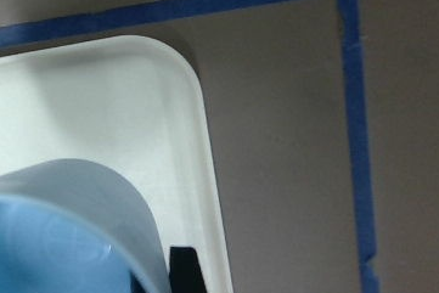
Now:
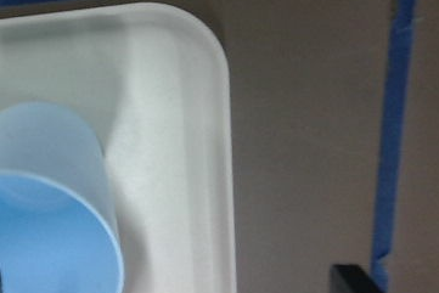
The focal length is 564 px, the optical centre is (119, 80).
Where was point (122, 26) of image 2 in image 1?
[108, 56]
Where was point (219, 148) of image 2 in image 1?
[201, 161]
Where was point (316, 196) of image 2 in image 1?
[294, 202]
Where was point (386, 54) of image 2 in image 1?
[340, 68]
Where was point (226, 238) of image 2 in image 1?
[215, 245]
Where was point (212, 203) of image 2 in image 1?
[199, 212]
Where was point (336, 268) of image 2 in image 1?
on the gripper
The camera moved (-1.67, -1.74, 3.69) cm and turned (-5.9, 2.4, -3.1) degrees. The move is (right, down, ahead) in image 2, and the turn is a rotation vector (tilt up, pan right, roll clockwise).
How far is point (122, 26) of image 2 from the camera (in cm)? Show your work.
Same point in image 1: (108, 56)
Lens distortion: small
Without the rotation = (108, 56) rotated by (5.9, -2.4, 3.1) degrees = (87, -4)
Shift in x = 87 - 122 = -35 px
Pixels from centre = 87 - 119 = -32 px
Depth = (focal length · move right - pixels from centre · move ahead) / shift = (564 · (-1.67) - (-32) · 3.69) / (-35) = (-941.88 - (-118.08)) / (-35) = -823.8 / (-35) = 23.5 cm
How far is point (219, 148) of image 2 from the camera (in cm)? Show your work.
Same point in image 1: (201, 161)
Lens distortion: small
Without the rotation = (201, 161) rotated by (5.9, -2.4, 3.1) degrees = (173, 106)
Shift in x = 173 - 219 = -46 px
Pixels from centre = 173 - 119 = 54 px
Depth = (focal length · move right - pixels from centre · move ahead) / shift = (564 · (-1.67) - 54 · 3.69) / (-46) = (-941.88 - 199.26) / (-46) = -1141.14 / (-46) = 24.8 cm
